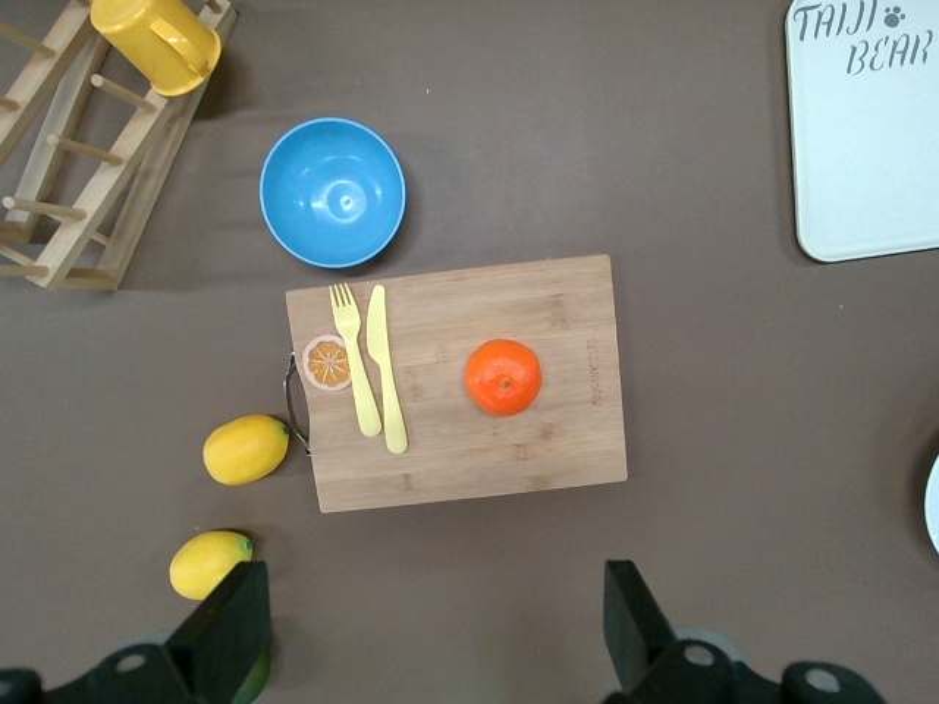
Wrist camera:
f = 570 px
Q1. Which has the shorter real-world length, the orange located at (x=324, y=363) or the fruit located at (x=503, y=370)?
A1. the orange

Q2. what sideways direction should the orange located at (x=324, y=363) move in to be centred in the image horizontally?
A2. right

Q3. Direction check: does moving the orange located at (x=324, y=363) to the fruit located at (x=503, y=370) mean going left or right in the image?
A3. right

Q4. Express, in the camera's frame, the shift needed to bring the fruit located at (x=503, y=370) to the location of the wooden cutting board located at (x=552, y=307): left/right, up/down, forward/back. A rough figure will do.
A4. right 5 cm, then up 6 cm, then forward 5 cm

